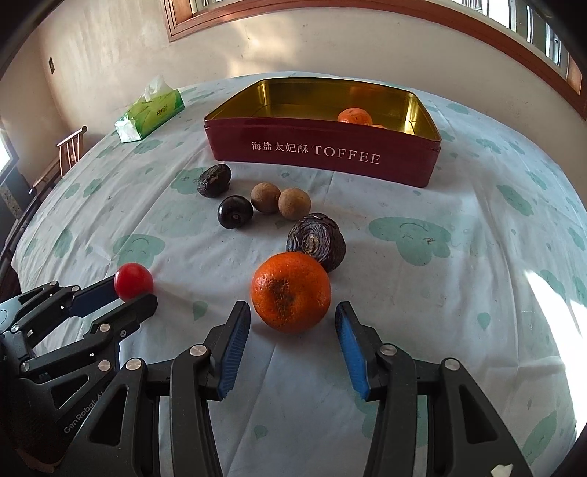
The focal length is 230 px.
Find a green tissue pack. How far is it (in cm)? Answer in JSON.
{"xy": [150, 113], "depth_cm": 31.0}
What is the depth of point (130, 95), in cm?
81.3
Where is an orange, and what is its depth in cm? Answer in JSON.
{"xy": [291, 292], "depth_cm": 10.2}
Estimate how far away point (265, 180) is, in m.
0.201
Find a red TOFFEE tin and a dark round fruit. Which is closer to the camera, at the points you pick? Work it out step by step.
Red TOFFEE tin: at (323, 150), depth ~ 18.8 cm
Dark round fruit: at (235, 211), depth ~ 15.7 cm
Compare the depths: 15.7 < 18.8
Closer to the camera: dark round fruit
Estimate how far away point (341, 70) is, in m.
0.502
